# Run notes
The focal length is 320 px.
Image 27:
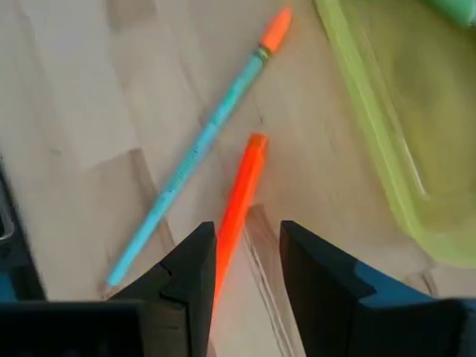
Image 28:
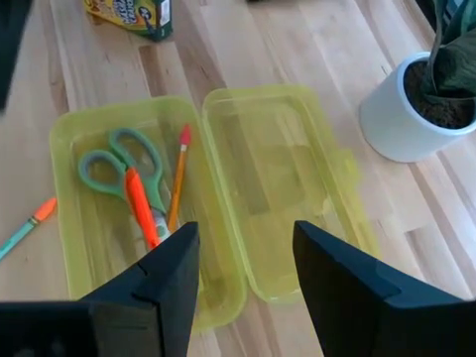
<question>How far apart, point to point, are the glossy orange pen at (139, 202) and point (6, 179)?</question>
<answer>Roughly 0.134 meters.</answer>
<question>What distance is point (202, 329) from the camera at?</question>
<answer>I'd estimate 0.286 meters.</answer>
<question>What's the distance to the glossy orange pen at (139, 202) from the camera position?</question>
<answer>Maybe 0.289 meters.</answer>
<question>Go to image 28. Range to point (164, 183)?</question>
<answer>Depth: 0.321 meters.</answer>
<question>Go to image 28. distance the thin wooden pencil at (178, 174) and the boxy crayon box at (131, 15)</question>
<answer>~0.190 meters</answer>
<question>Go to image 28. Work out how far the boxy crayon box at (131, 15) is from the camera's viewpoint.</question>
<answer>It's 0.352 meters away.</answer>
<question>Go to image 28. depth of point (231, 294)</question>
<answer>Roughly 0.298 meters from the viewpoint.</answer>
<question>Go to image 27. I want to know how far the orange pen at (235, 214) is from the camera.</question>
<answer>That's 0.175 meters.</answer>
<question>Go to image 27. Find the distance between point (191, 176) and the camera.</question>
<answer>Its depth is about 0.186 meters.</answer>
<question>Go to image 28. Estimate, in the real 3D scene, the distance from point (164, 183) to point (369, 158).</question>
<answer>~0.234 meters</answer>
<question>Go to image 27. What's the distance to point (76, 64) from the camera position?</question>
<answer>Point (76, 64) sits about 0.192 meters away.</answer>
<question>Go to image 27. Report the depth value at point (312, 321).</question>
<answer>Its depth is about 0.078 meters.</answer>
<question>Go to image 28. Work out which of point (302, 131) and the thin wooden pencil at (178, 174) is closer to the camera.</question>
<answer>That would be the thin wooden pencil at (178, 174).</answer>
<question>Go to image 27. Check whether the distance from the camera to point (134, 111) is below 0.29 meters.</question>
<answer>Yes.</answer>
